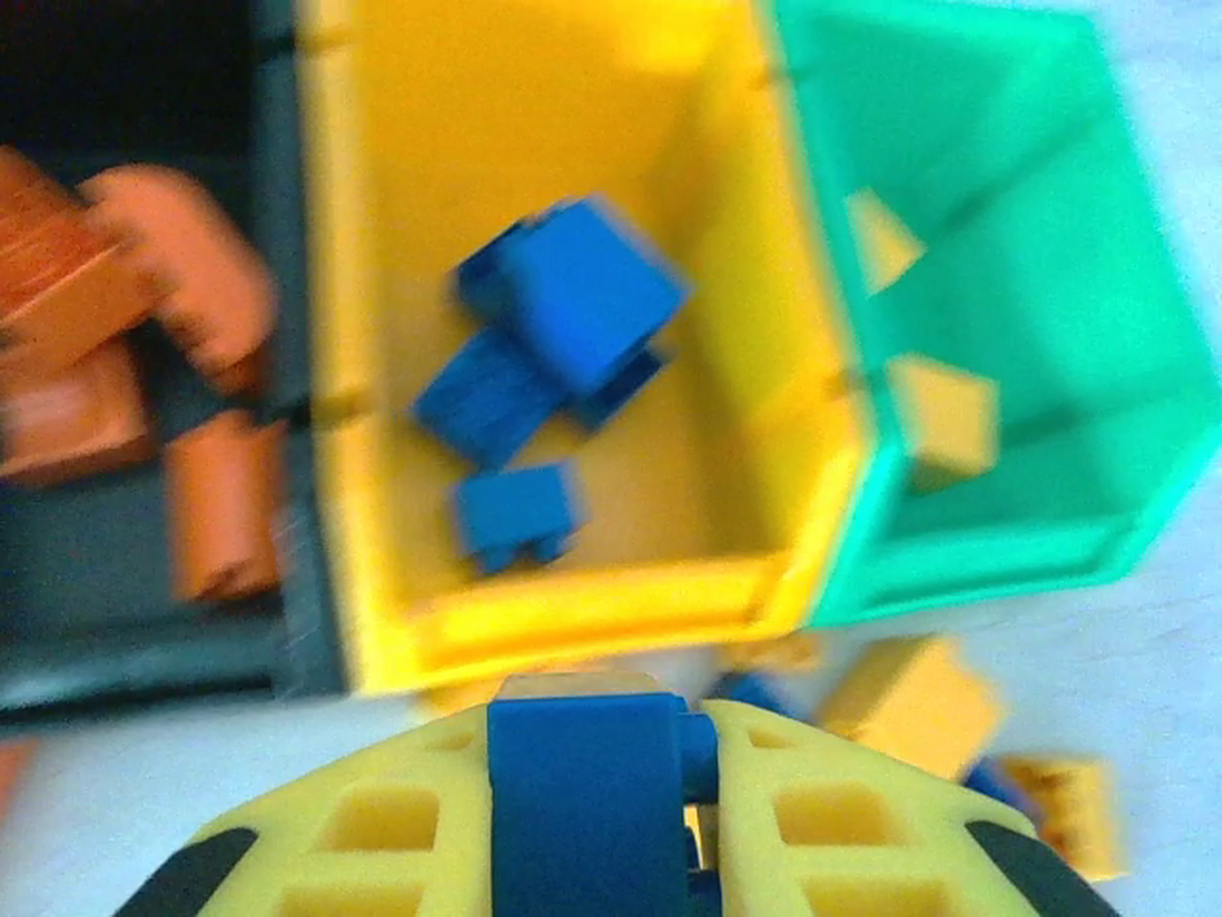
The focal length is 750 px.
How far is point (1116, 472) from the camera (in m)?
0.236
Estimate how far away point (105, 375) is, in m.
0.194
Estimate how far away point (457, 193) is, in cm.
25.1
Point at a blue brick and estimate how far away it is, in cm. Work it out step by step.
Location: (510, 511)
Edge pixels: (460, 530), (576, 505)
Size in the image = sqrt((576 - 460)^2 + (530 - 505)^2) = 119 px
True size: about 3.1 cm
Depth = focal length * true size / size in the image = 750 * 3.1 / 119 = 19.5 cm
